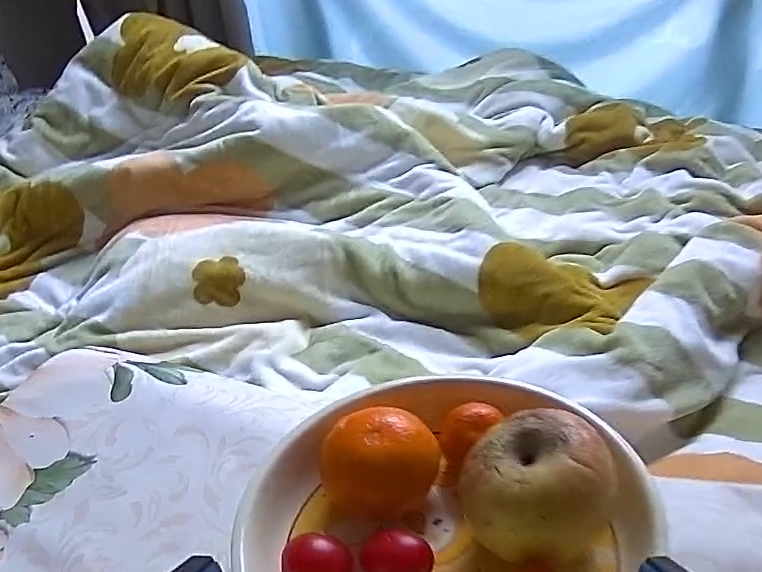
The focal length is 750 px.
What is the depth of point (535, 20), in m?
1.351
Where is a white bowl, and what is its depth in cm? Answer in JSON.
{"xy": [290, 473], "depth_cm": 36.8}
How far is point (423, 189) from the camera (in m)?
0.916
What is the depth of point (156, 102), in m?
1.036
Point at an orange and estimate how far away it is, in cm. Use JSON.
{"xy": [378, 455], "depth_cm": 34.2}
